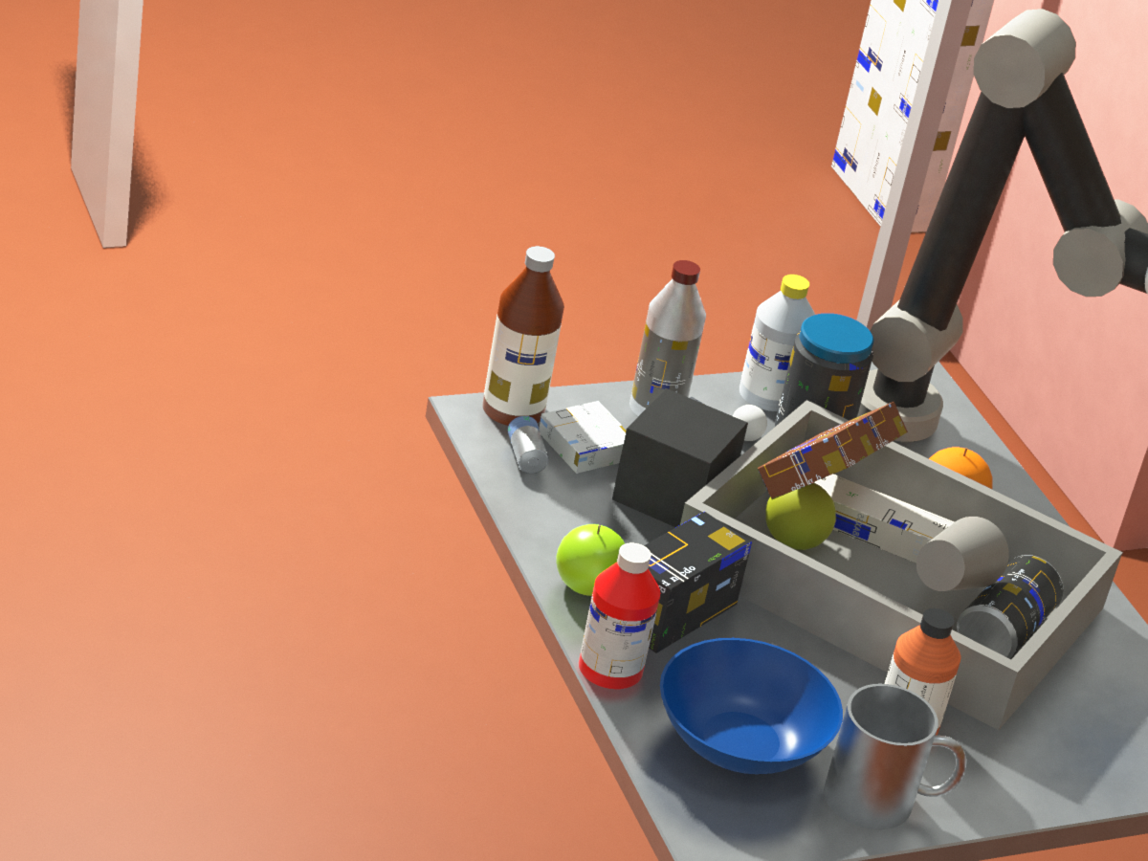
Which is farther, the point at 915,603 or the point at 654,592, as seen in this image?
the point at 915,603

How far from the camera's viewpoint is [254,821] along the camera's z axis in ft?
10.933

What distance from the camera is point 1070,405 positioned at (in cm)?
416.6

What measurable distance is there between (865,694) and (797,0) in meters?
3.295

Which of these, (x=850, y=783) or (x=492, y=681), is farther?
(x=492, y=681)

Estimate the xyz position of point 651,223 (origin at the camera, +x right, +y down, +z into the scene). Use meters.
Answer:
(0.138, -0.366, 4.703)

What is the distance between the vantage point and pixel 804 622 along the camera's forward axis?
2.688m

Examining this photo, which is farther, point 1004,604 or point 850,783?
point 1004,604

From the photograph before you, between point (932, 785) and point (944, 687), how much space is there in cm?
9.4

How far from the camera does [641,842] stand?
341.0 cm

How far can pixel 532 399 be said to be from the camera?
288.8 cm

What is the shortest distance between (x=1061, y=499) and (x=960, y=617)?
5.130ft

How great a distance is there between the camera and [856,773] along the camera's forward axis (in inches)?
95.88

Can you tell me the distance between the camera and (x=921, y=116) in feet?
13.739

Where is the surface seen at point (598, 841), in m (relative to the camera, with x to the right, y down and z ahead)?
(0.031, 0.524, 3.399)

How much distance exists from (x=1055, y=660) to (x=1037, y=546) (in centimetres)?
14.6

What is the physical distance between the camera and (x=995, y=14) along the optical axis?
428.0 centimetres

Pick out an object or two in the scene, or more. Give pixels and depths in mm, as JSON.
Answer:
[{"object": "battery", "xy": [528, 445], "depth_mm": 2824}, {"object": "bottle", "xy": [620, 621], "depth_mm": 2521}]
